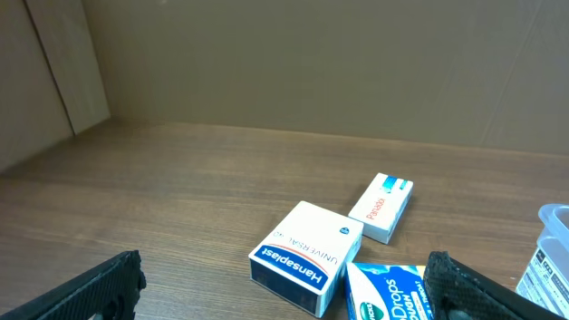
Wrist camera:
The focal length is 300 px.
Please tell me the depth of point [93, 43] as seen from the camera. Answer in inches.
24.2 inches.
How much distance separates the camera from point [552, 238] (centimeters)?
23.0 centimeters.
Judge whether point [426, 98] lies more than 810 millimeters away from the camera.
No.
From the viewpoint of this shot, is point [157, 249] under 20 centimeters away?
No.
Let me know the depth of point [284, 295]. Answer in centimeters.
27.3 centimeters.
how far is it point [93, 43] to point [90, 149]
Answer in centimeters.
23.6 centimeters.
